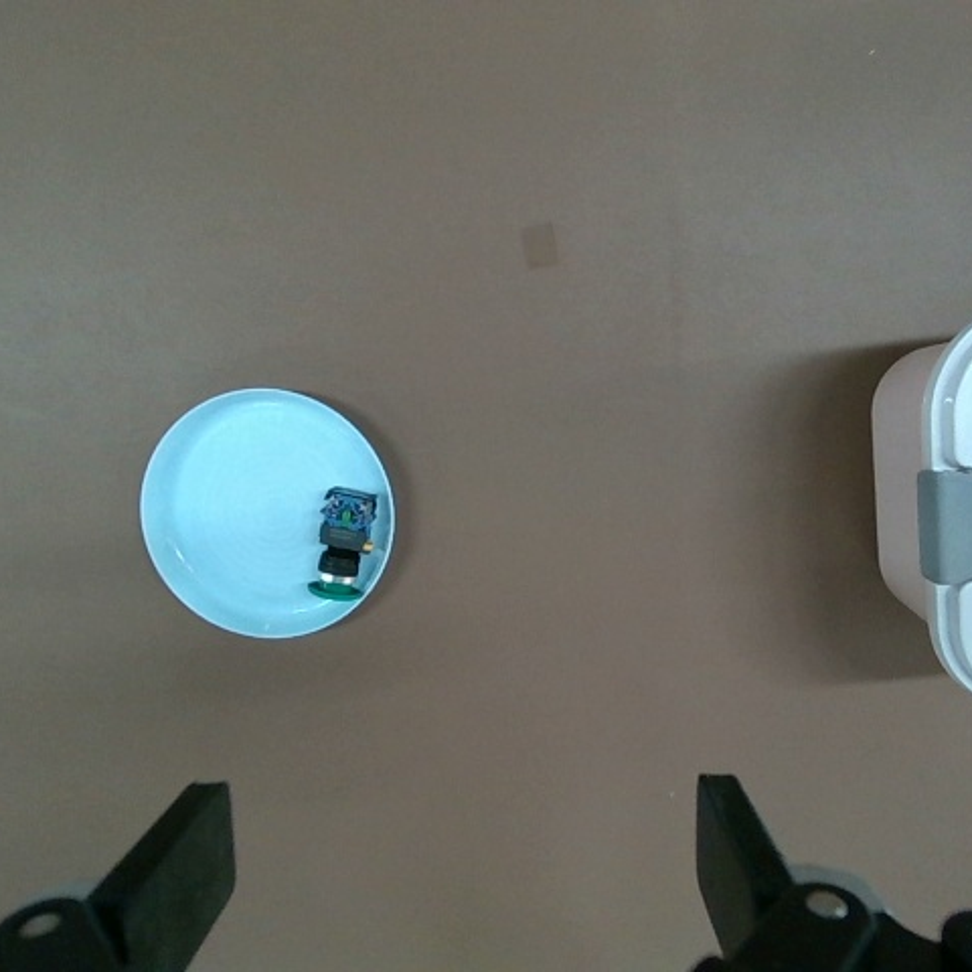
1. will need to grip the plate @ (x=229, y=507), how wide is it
~18.4 centimeters.
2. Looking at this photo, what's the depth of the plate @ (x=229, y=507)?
~58.3 centimeters.
